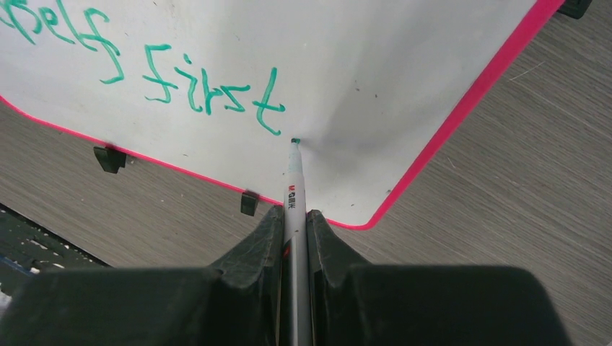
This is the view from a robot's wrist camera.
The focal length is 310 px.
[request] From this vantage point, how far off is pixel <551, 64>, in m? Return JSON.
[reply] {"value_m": 0.252}
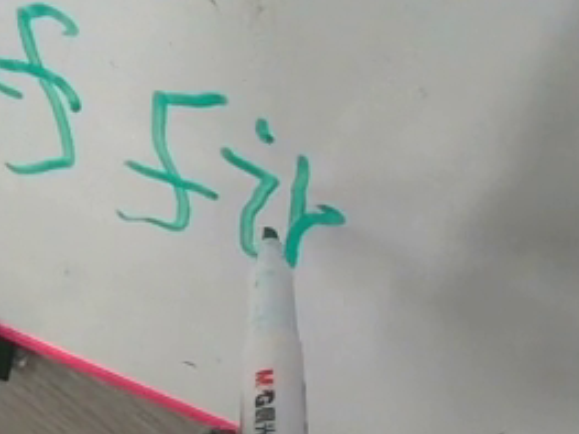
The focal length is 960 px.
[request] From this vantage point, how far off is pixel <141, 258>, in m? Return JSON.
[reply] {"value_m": 0.242}
